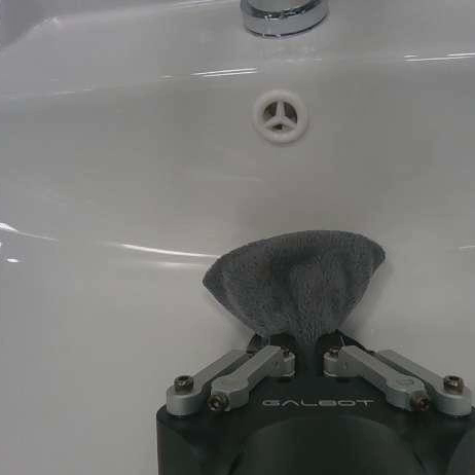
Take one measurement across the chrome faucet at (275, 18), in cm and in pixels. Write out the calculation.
True size ≈ 4.6 cm
Edge pixels: (244, 18), (323, 18)
Size in pixels = 323 - 244 = 79 px
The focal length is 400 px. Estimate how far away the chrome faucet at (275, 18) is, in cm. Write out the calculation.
Depth = focal length * true size / size in pixels = 400 * 4.6 / 79 = 23.3 cm
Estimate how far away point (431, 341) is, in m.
0.218
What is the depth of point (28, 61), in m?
0.255
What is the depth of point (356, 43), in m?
0.214
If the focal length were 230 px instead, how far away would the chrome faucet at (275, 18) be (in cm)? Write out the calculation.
Depth = focal length * true size / size in pixels = 230 * 4.6 / 79 = 13.4 cm
